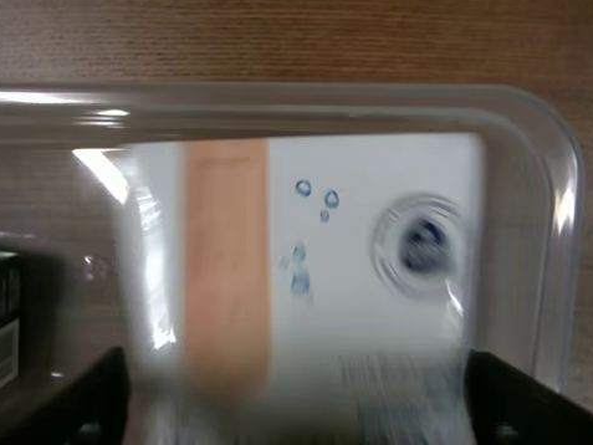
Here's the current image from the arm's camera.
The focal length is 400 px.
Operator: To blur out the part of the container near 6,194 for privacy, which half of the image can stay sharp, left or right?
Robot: right
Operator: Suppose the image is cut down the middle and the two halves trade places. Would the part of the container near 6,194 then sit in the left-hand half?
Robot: no
